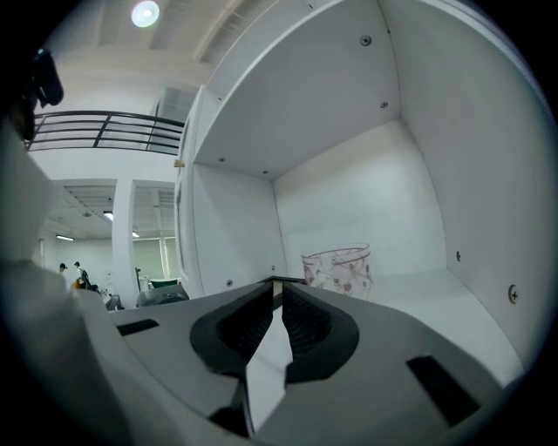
What's the spatial distance between pixel (239,158) and pixel (161,208) in centimetres? A rough figure will do. Write numbers in words.
Three hundred fifteen centimetres
Length of the straight line joining pixel (339,215) and pixel (331,176) in centimetres? A rough figure will do. Write numbers in words.
Nine centimetres
Depth of pixel (330,198) from the viewer in centimetres? A rough figure will do. Write numbers in words.
Thirty centimetres
I wonder if pixel (260,179) is further away from the camera than pixel (387,291).
Yes
So which is further, pixel (339,215) or pixel (161,208)?
Pixel (161,208)
What distance separates pixel (239,158) from the camera in centimetres? A rough figure will do. Write numbers in words.
Twenty-seven centimetres
